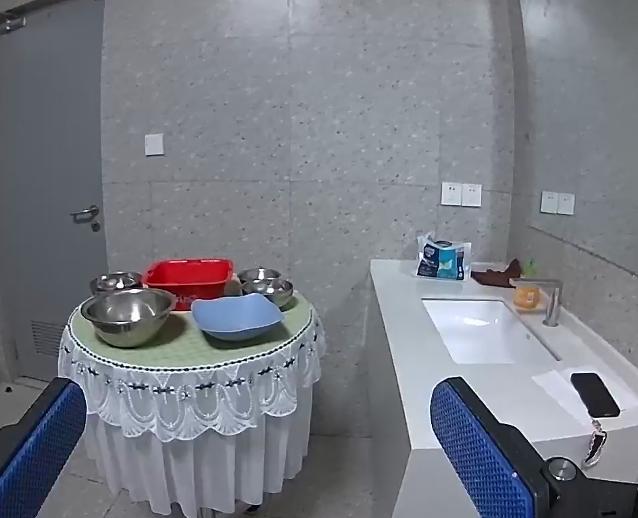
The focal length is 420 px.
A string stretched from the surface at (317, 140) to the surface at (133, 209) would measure 0.82 m.
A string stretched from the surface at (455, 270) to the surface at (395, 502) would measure 0.94 m.
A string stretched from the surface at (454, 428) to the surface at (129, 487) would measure 0.93 m.
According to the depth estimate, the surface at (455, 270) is 1.45 m from the camera.
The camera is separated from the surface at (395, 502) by 0.68 m.
